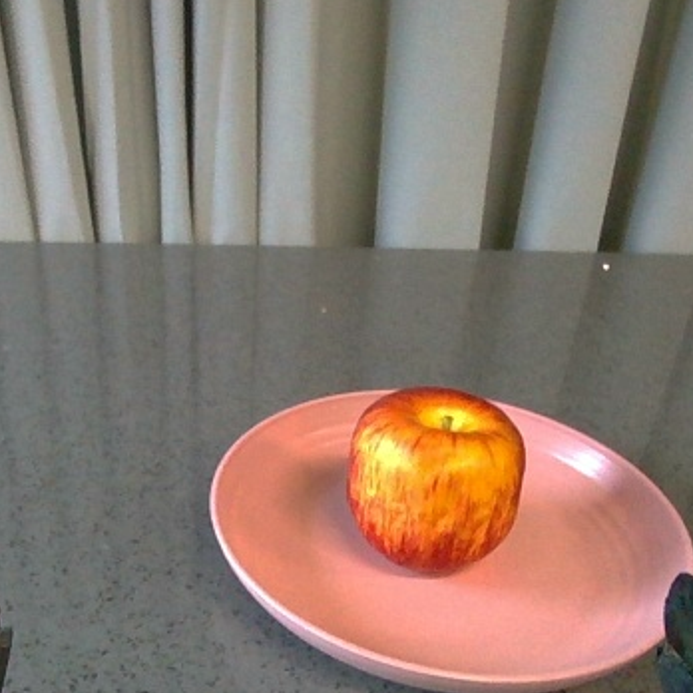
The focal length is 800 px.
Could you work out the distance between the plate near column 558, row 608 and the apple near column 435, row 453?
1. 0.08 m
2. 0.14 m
1
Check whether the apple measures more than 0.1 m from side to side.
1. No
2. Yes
1
